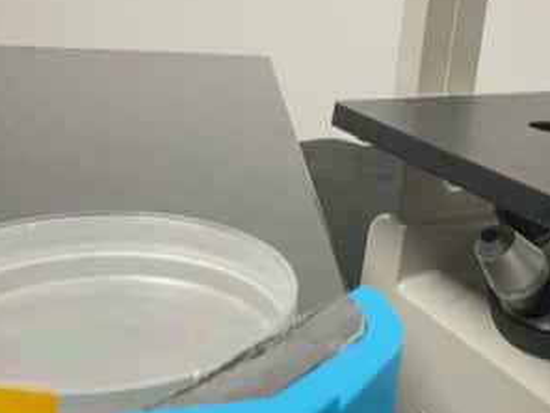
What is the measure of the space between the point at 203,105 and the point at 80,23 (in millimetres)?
632

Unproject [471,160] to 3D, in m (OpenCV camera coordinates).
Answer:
(0.074, -0.017, 0.304)

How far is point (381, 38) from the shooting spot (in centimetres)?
109.9

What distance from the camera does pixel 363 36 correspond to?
109.6cm

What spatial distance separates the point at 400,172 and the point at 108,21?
0.754 m

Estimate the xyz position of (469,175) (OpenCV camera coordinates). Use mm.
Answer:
(73, -11, 303)

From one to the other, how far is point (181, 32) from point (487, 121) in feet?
2.548

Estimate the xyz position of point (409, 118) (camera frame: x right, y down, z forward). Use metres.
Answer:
(0.062, -0.041, 0.373)

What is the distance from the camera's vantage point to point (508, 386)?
351 millimetres

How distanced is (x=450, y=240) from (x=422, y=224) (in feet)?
0.067

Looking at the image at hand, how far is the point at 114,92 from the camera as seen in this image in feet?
1.783

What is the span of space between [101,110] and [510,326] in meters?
0.267

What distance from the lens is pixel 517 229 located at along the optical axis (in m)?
0.356

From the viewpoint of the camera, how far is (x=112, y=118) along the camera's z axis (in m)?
0.471

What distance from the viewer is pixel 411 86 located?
0.471m

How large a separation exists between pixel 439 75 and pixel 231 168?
15.6cm

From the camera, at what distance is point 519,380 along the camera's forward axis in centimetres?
34.4

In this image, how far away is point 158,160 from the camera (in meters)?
0.390
